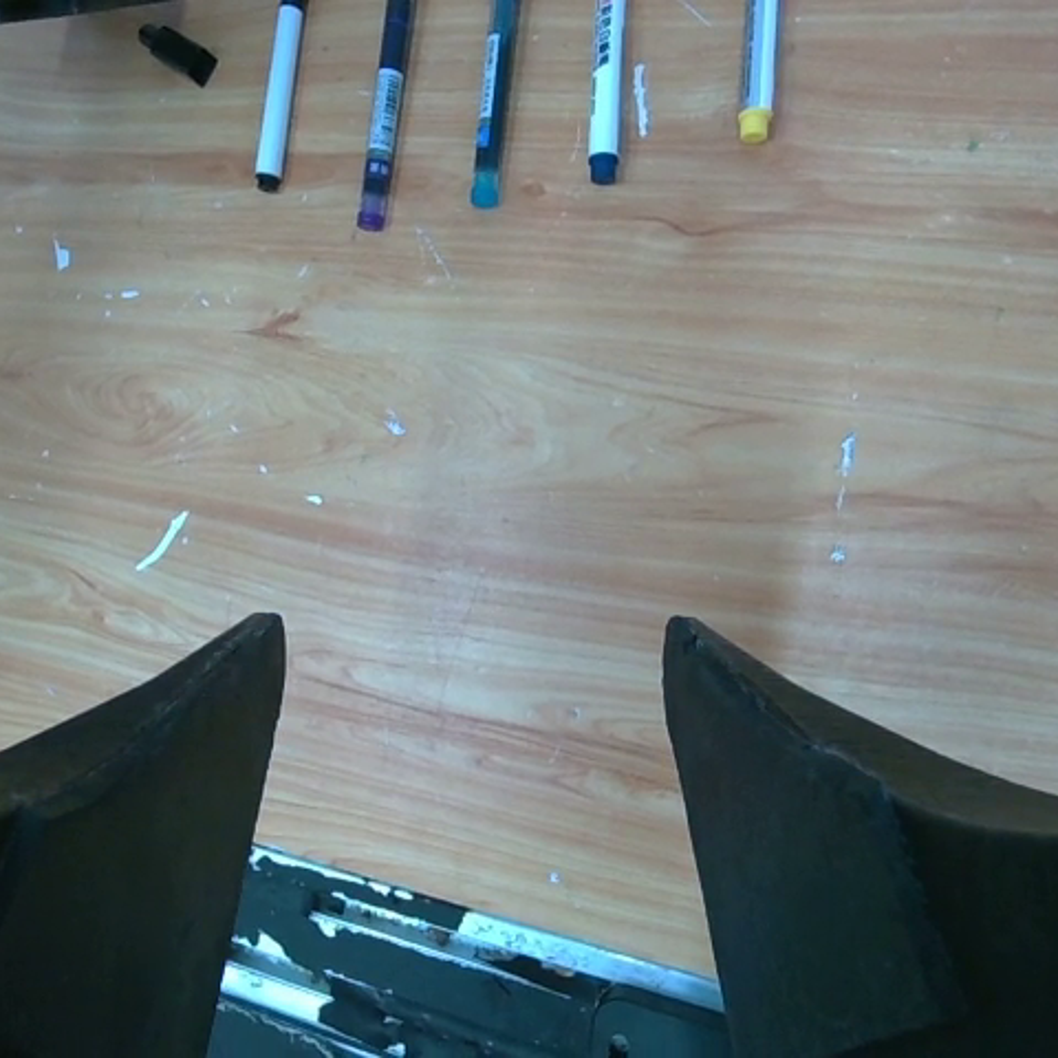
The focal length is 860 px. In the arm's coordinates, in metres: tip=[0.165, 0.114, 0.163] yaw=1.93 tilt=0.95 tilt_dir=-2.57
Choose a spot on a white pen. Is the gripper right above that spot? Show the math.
White pen: pixel (276, 120)
Going straight down, the gripper lands at: (588, 600)
Error right in the picture ≈ -0.119 m
Error up in the picture ≈ 0.187 m
Picture right, in the arm's axes = (cos(yaw), sin(yaw)) = (cos(1.93), sin(1.93)) = (-0.352, 0.936)
Picture up, in the arm's axes = (-sin(yaw), cos(yaw)) = (-0.936, -0.352)
Move = error right * picture right + error up * picture up = -0.119 * (-0.352, 0.936) + 0.187 * (-0.936, -0.352) = (-0.133, -0.177) m
Target = tip + move = (0.165, 0.114) + (-0.133, -0.177) = (0.032, -0.063) m
Distance to move = sqrt((-0.133)^2 + (-0.177)^2) = 0.221 m
Lined up (within 0.02 m)? 0.221 >= 0.02, so no
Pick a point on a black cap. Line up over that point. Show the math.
Black cap: pixel (164, 42)
Going straight down, the gripper lands at: (588, 600)
Error right in the picture ≈ -0.170 m
Error up in the picture ≈ 0.225 m
Picture right, in the arm's axes = (cos(yaw), sin(yaw)) = (cos(1.93), sin(1.93)) = (-0.352, 0.936)
Picture up, in the arm's axes = (-sin(yaw), cos(yaw)) = (-0.936, -0.352)
Move = error right * picture right + error up * picture up = -0.170 * (-0.352, 0.936) + 0.225 * (-0.936, -0.352) = (-0.151, -0.238) m
Target = tip + move = (0.165, 0.114) + (-0.151, -0.238) = (0.014, -0.124) m
Distance to move = sqrt((-0.151)^2 + (-0.238)^2) = 0.282 m
Already lined up (within 0.02 m)? 0.282 >= 0.02, so no
